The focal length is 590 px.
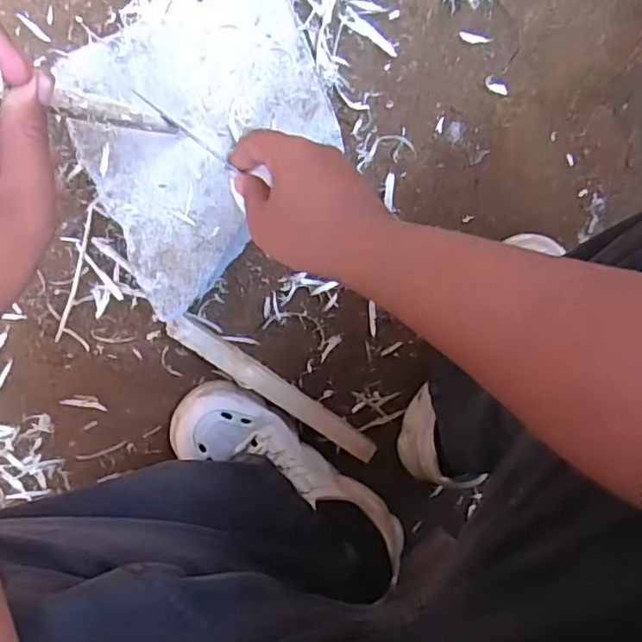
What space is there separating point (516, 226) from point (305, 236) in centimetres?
38.8

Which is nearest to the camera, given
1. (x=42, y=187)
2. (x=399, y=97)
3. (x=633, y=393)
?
(x=633, y=393)

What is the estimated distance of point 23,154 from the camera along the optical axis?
9.75 inches

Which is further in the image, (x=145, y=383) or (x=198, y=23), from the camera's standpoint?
(x=145, y=383)

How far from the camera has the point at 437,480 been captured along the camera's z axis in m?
0.599

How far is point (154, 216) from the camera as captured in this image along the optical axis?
48.6 centimetres

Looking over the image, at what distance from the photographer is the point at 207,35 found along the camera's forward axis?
0.470 meters

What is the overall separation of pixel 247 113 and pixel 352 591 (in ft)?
1.357

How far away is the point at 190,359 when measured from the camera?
0.596 m

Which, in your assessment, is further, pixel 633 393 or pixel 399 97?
pixel 399 97

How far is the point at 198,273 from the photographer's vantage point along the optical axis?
48.9 cm

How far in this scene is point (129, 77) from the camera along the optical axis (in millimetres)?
471

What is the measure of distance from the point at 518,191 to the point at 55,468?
0.566 metres

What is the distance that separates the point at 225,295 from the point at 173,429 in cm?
14.3

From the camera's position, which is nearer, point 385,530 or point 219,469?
point 219,469

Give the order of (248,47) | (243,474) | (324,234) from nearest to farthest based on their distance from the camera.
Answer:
(324,234)
(248,47)
(243,474)

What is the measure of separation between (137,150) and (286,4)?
0.165 m

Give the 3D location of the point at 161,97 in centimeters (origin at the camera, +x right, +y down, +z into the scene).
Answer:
(-12.8, -17.9, 47.3)

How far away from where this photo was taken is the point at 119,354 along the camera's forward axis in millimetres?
573

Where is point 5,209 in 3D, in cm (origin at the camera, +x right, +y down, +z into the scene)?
(-12.6, -4.5, 23.6)

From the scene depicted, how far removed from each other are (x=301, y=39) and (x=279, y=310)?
10.04 inches

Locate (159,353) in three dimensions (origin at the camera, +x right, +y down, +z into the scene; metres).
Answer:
(-0.159, 0.032, 0.578)

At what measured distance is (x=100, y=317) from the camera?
56.8 centimetres
